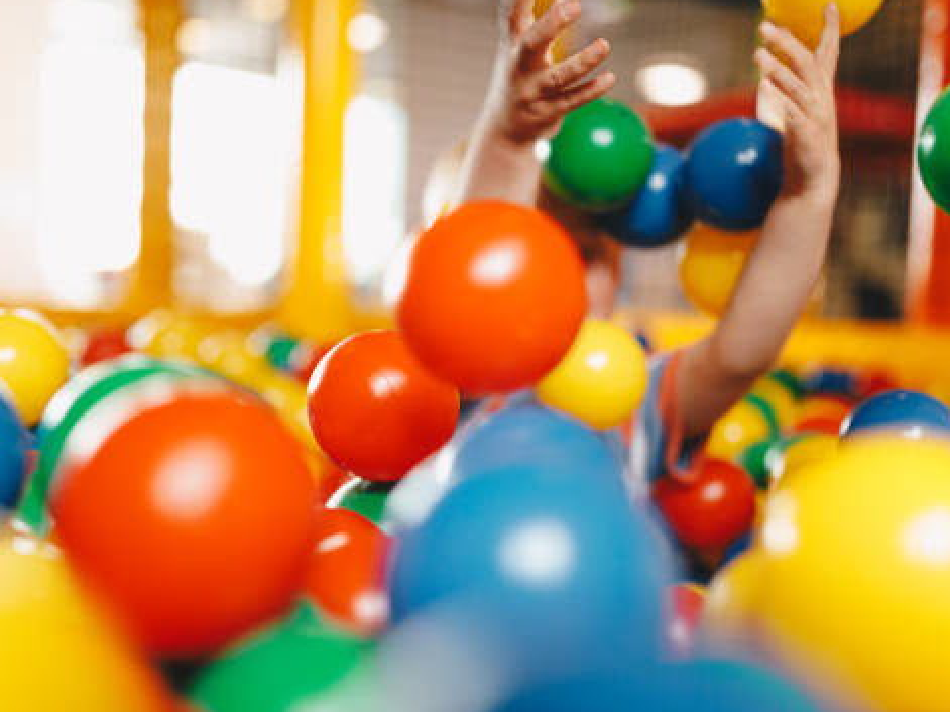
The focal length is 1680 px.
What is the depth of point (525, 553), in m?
0.409
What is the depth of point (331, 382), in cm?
61.2
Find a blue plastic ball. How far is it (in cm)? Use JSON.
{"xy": [539, 561], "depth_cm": 40.8}
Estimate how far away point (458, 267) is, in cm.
51.5
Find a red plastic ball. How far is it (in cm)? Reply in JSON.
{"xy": [190, 517], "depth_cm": 40.8}
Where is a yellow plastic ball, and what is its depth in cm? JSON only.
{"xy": [908, 581], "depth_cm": 41.0}
